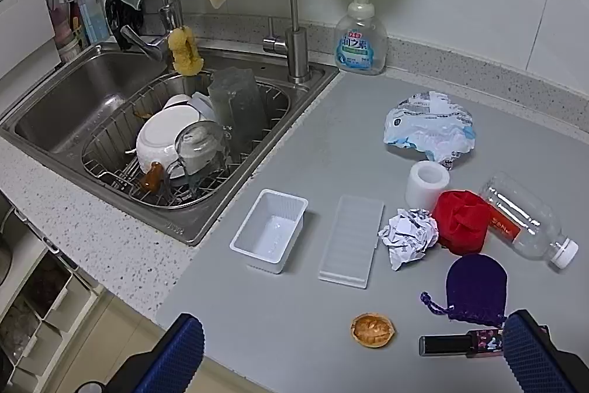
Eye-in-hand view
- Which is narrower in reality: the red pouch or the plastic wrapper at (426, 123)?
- The red pouch
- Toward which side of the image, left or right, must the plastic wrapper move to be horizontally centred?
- Left
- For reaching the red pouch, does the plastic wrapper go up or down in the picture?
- Down
